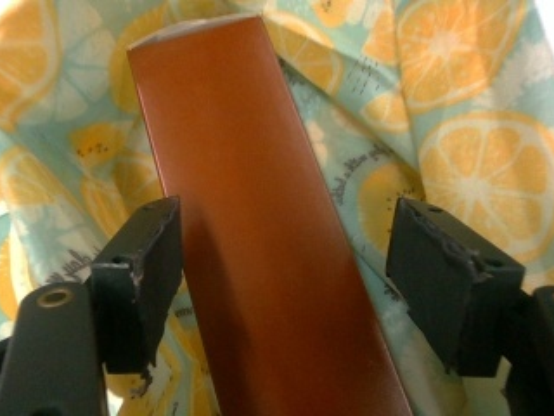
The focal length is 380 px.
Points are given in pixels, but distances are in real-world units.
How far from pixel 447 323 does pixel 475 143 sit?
7.2 centimetres

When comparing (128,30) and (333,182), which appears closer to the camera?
(128,30)

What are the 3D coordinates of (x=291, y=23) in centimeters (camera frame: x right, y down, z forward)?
(0.6, -7.8, 16.0)

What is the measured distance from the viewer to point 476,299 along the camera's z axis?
0.070 meters

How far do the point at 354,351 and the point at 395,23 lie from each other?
5.31 inches

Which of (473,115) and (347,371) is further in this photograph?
(473,115)

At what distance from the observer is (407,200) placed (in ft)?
0.313

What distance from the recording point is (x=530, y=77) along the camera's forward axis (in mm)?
116

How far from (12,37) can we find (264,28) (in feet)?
0.252

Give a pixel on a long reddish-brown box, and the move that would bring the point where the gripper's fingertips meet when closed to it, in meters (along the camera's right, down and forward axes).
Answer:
(264, 226), offset (-0.004, -0.001, 0.000)

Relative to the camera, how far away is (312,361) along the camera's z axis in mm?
89

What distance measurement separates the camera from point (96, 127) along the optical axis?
13.7 cm

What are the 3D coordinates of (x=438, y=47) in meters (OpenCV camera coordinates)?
(0.059, -0.059, 0.142)

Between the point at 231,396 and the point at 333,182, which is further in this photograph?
the point at 333,182

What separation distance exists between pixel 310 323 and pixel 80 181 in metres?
0.092

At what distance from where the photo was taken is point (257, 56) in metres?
0.127

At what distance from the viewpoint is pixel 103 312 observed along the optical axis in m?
0.065

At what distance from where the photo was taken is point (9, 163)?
0.089 m
